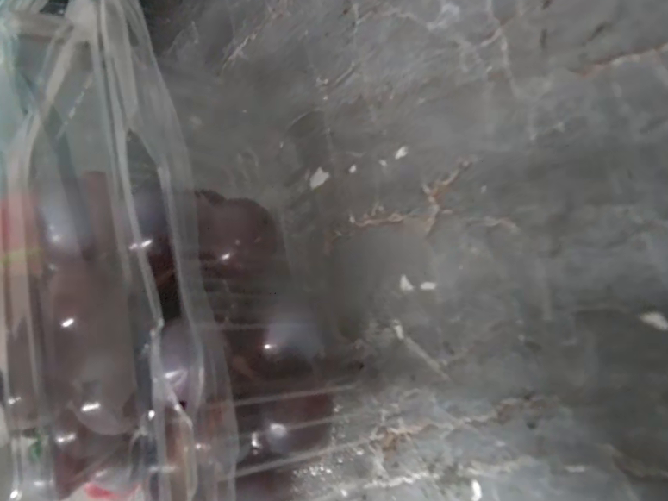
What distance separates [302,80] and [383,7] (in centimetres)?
2.8

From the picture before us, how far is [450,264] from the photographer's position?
130 mm

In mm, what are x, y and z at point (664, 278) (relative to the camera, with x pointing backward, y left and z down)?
(-104, -51, 5)

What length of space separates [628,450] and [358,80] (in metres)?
0.092

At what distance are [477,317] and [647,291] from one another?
1.17 inches

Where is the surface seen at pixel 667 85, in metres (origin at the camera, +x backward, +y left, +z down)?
(-0.106, -0.050, -0.023)

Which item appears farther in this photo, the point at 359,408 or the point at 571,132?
the point at 359,408

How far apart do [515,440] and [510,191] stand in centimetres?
4.5

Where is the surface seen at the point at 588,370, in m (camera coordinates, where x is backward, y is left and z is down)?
(-0.111, -0.043, 0.020)

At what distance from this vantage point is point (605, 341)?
109mm

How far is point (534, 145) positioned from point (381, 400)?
0.061 metres

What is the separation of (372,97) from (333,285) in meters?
0.044

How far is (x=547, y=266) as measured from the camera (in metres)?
0.116

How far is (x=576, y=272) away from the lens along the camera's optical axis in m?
0.113

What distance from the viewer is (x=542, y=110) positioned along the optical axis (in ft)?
0.388

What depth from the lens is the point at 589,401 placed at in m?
0.110

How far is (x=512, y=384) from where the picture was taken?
0.393ft

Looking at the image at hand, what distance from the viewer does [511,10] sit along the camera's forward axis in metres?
0.123

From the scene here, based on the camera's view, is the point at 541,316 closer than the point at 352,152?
Yes

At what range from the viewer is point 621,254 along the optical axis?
10.9 centimetres
